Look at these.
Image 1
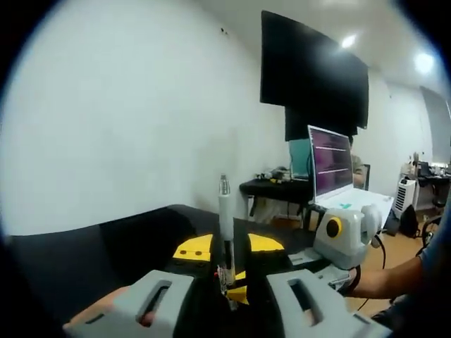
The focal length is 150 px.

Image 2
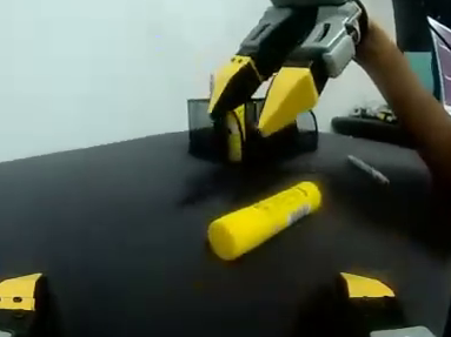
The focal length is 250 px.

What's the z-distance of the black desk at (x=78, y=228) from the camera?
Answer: 18.2 cm
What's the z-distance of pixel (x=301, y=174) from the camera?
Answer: 33.3 cm
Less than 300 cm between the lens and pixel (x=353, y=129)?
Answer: yes
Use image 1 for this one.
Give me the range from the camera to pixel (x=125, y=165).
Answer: 53.1 cm
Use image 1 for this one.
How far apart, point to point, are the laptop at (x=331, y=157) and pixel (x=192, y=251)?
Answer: 54.4 cm
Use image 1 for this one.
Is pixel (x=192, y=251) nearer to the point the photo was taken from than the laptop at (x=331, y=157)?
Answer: yes
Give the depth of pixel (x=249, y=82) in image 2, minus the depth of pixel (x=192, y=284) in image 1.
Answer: 13.5 cm
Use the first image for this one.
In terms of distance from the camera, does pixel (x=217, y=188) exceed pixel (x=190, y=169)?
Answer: yes
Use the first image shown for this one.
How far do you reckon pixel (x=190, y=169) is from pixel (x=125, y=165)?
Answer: 39.3 cm
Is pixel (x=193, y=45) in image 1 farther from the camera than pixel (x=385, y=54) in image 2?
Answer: yes
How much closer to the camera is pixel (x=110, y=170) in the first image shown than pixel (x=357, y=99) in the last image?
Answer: 103.0 cm
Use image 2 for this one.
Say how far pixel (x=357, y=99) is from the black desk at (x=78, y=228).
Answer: 176.4 cm
